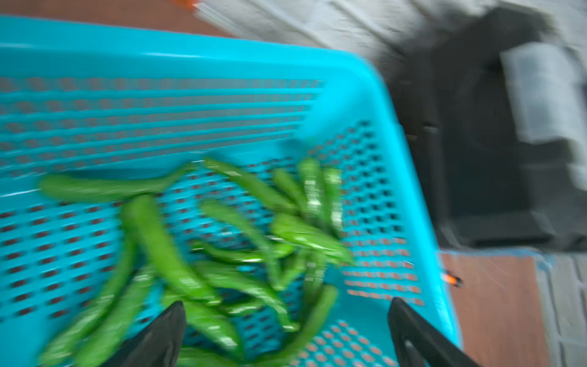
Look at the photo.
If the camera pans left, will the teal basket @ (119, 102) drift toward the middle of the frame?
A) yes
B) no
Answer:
A
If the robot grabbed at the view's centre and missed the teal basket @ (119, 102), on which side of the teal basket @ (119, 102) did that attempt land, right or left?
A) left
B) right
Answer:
B
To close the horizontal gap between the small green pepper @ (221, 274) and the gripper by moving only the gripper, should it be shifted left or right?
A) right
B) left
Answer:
B
